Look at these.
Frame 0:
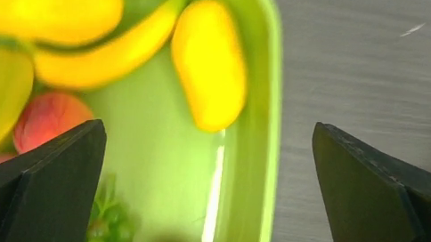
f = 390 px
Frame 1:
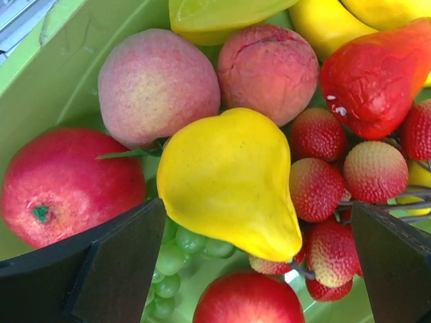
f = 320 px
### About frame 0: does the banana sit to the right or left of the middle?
Left.

